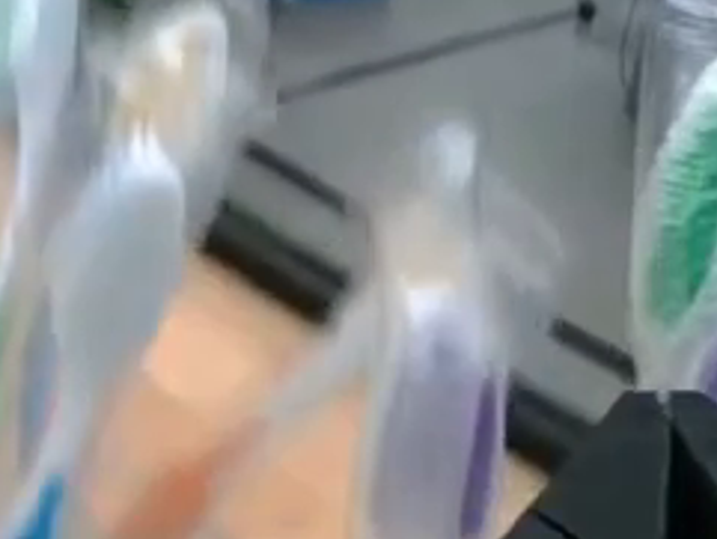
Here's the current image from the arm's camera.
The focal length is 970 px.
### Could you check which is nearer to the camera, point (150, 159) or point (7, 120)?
point (150, 159)

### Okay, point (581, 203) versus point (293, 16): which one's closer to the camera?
point (581, 203)

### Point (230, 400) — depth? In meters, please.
0.36 metres

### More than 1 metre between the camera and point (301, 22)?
yes

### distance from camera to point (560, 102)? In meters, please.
2.61 metres

